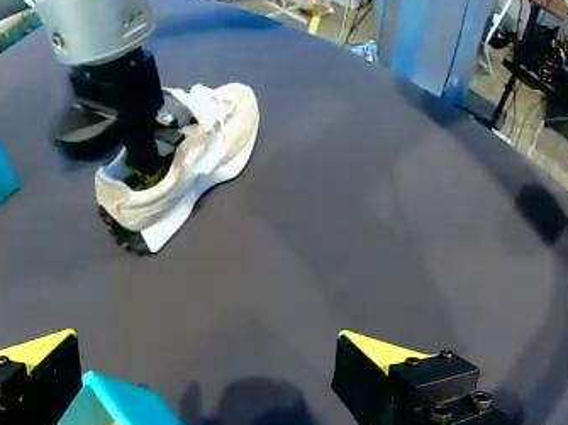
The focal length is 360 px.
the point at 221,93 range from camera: 0.48 meters
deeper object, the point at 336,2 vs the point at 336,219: the point at 336,2
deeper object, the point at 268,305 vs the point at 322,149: the point at 322,149
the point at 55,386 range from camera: 0.07 meters
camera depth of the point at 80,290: 0.39 meters
